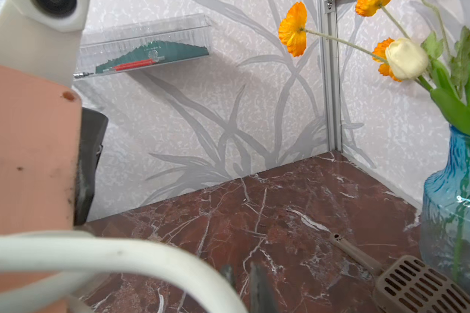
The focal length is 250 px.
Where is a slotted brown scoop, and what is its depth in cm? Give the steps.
Location: (428, 296)
Edges: (384, 310), (424, 264)
Apparent span = sqrt((424 - 384)^2 + (310 - 264)^2) = 61 px
Physical span ≈ 8.1 cm
Depth = focal length * physical span / apparent span = 250 * 8.1 / 61 = 33.2 cm
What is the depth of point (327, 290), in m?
0.359
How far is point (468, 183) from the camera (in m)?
0.296
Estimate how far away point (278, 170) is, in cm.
67.2
